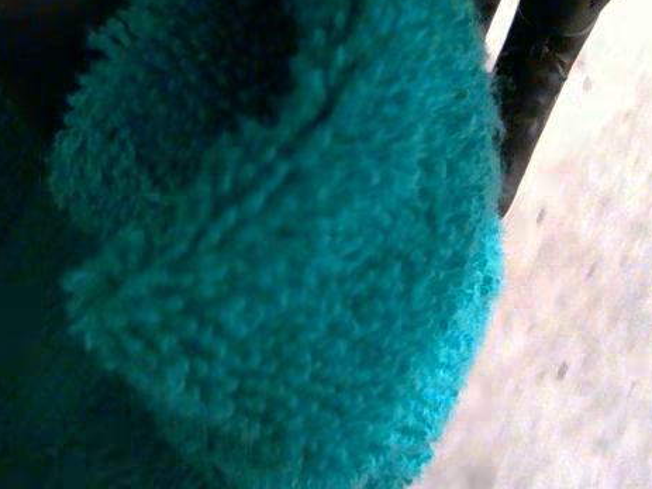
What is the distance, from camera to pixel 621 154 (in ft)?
1.688

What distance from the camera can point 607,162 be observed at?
1.682ft

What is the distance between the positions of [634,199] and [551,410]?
0.668 ft

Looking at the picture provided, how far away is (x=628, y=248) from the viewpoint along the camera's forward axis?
0.496m

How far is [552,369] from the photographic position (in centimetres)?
47.4

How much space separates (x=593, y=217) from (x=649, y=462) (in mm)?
204

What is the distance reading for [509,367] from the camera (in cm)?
47.4

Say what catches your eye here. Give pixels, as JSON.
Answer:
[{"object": "teal cloth", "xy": [285, 233]}]

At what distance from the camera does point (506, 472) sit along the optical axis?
0.457 meters

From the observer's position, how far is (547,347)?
1.568ft

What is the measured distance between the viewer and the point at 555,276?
19.31 inches

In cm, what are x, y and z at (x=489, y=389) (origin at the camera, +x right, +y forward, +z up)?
(13.5, 47.0, -12.0)

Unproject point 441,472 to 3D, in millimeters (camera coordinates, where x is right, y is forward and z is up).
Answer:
(92, 457, -182)

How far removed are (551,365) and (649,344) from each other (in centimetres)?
8.6

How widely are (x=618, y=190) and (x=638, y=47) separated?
0.152m
